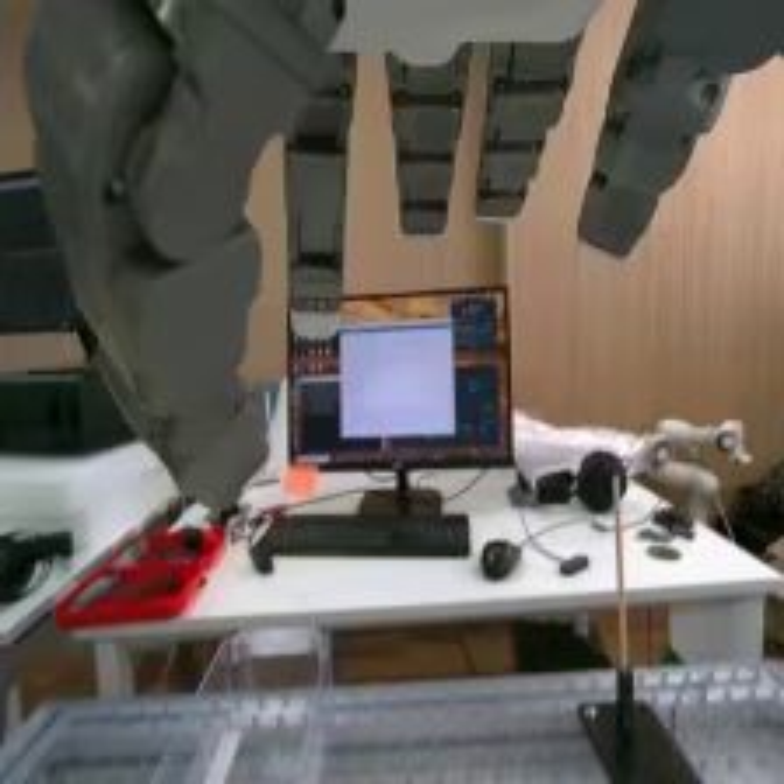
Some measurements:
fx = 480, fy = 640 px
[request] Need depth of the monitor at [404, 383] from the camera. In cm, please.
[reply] 112.8
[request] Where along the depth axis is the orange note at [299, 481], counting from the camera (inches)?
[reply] 44.0
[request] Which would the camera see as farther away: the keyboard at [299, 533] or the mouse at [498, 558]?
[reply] keyboard
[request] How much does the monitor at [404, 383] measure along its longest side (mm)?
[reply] 512
